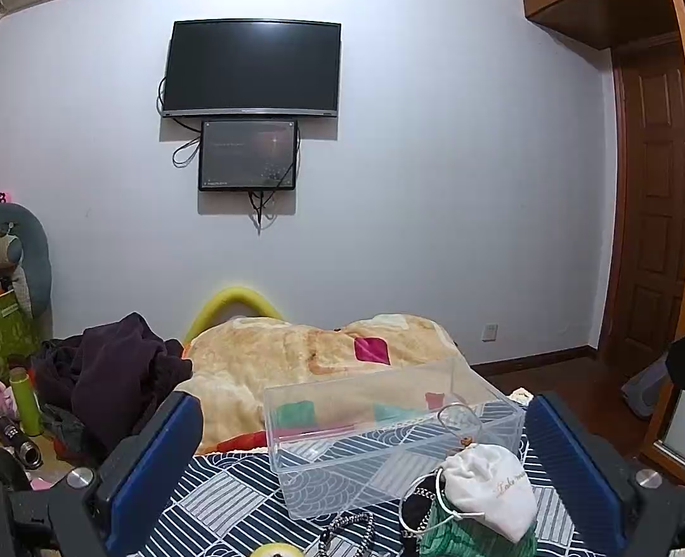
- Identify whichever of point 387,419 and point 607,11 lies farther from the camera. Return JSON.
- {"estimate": "point 607,11"}
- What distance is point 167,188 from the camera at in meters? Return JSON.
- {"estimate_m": 1.46}
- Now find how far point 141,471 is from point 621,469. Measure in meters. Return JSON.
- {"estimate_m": 0.11}
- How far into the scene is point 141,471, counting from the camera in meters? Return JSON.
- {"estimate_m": 0.08}
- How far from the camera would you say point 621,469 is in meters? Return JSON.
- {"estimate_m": 0.07}
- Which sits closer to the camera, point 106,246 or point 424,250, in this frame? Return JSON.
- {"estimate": "point 106,246"}
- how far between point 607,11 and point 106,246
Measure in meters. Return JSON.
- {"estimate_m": 2.65}
